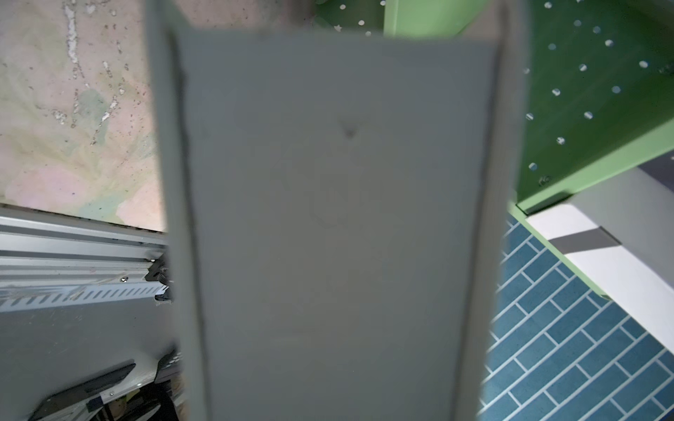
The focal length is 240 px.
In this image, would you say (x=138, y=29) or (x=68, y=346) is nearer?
(x=138, y=29)

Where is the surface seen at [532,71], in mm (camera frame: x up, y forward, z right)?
(126, 201, 174)

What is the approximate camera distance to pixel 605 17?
19.9 cm

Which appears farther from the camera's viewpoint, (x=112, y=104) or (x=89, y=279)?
(x=89, y=279)

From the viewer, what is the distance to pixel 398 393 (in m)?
0.06

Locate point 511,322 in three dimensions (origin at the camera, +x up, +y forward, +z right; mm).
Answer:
(-215, 590, 461)

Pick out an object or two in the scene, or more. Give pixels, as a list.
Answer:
- book [339,218]

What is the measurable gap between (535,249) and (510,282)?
10.0 centimetres

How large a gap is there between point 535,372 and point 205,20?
0.85 metres

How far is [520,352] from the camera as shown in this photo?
577mm

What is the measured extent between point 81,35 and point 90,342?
45.4 cm

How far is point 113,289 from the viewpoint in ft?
1.15

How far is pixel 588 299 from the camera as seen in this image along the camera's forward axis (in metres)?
0.56

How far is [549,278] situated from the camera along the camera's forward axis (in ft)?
1.91

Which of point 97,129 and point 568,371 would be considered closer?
point 97,129

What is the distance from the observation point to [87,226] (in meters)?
0.26

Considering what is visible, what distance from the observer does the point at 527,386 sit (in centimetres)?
56.3

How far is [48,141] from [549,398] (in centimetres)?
93.2
